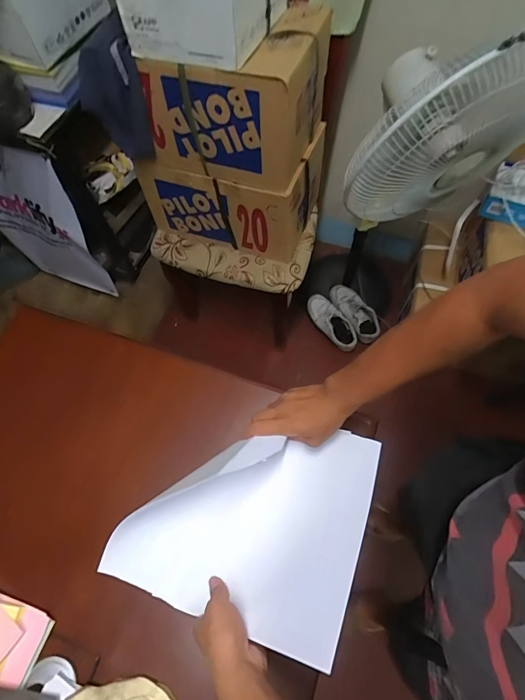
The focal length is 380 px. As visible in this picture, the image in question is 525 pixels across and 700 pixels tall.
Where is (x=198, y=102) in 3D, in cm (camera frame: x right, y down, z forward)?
(-13.0, -50.1, 75.9)

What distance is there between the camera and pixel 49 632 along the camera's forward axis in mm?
489

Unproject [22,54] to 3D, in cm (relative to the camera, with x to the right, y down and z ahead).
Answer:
(-57.5, -70.8, 90.0)

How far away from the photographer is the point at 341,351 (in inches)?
58.59

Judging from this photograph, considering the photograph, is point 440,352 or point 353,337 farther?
point 353,337

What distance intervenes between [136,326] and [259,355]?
536 millimetres

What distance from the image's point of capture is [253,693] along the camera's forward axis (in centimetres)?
34.9

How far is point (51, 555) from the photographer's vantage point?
1.739ft

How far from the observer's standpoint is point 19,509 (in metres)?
0.55

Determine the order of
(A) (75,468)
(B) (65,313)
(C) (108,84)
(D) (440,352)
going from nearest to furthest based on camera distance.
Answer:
(D) (440,352), (A) (75,468), (C) (108,84), (B) (65,313)

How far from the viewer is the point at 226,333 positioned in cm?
152.9

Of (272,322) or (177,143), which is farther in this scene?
(272,322)

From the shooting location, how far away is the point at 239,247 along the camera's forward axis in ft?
3.63

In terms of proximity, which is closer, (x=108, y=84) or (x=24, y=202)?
(x=108, y=84)

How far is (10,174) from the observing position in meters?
1.13

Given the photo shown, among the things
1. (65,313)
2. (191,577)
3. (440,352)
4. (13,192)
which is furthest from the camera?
(65,313)

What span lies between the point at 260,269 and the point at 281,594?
0.83m

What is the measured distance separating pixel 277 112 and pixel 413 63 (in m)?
0.29

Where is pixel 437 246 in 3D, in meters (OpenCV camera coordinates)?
(0.614, -0.362, 1.320)

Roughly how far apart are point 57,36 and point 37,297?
97.7 centimetres

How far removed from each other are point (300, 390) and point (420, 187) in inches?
20.49

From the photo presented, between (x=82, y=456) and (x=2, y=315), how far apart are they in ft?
4.22

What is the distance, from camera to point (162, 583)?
480mm
